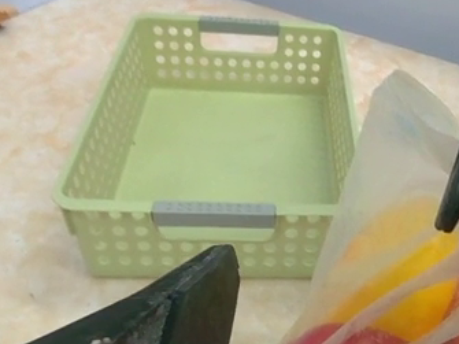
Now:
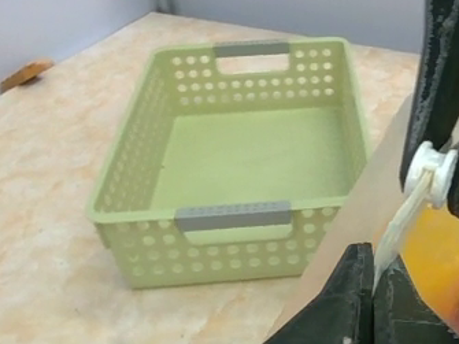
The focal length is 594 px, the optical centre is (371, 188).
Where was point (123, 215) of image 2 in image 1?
[95, 203]
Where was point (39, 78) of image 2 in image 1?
[1, 27]
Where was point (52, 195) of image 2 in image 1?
[10, 162]
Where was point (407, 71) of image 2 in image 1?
[395, 67]
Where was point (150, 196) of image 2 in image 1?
[118, 175]
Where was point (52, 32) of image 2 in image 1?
out of view
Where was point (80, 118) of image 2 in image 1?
[45, 78]
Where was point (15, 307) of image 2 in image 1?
out of view
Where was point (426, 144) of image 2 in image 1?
moved
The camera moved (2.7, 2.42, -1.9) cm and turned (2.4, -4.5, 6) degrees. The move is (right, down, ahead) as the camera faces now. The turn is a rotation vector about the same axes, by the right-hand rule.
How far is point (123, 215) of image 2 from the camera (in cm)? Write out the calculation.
In image 1: (95, 203)
Lens distortion: small
Without the rotation = (95, 203) rotated by (-2.4, 4.5, -6) degrees = (153, 253)
Shift in y = 253 - 215 = 38 px
Pixels from centre = 253 - 188 = 65 px
Depth = (focal length * move down - pixels from centre * move ahead) / shift = (594 * 2.42 - 65 * (-1.9)) / 38 = (1437.48 - (-123.5)) / 38 = 1560.98 / 38 = 41.1 cm
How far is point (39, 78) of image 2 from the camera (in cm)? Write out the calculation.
In image 1: (1, 27)
Lens distortion: too large to triangulate
Depth by eye ~ 76.2 cm
